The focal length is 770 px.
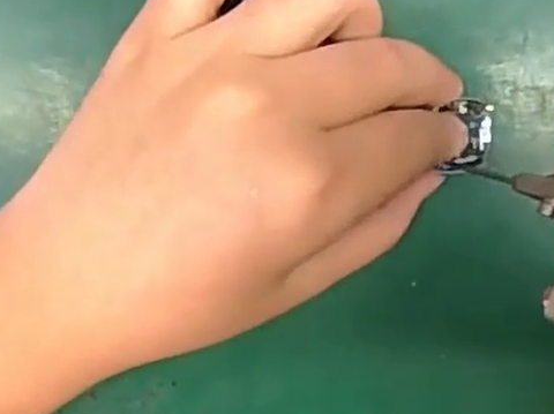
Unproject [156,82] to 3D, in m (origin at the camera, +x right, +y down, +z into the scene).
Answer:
(-0.033, -0.033, 0.204)

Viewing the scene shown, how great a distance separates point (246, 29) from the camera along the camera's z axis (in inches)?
7.85

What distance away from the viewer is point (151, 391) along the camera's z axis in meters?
0.274

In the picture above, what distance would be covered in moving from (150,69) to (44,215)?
0.163ft

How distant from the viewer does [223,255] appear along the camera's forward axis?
19.1 centimetres

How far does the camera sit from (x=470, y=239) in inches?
10.63

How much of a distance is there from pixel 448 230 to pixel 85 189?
5.07 inches

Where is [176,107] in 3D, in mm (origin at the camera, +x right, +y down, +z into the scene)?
(-26, -26, 197)

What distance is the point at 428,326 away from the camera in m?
0.281

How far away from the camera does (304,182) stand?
0.601ft

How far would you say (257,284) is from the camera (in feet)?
0.663

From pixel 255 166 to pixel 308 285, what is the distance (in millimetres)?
60

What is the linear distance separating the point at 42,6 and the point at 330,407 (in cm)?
17.4

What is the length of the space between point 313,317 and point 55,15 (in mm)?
137

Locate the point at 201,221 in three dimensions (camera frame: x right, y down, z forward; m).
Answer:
(-0.019, 0.004, 0.189)

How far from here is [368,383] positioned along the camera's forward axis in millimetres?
286

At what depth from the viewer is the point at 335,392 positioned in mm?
287

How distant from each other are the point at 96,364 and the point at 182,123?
7.4cm
